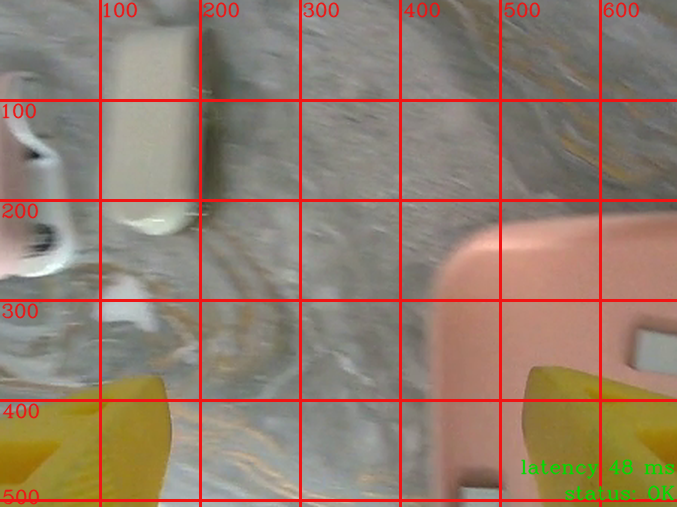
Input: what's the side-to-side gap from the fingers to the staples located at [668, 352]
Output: 10cm to the right.
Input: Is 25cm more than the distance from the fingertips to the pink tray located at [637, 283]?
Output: Yes.
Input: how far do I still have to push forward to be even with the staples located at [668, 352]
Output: 7cm.
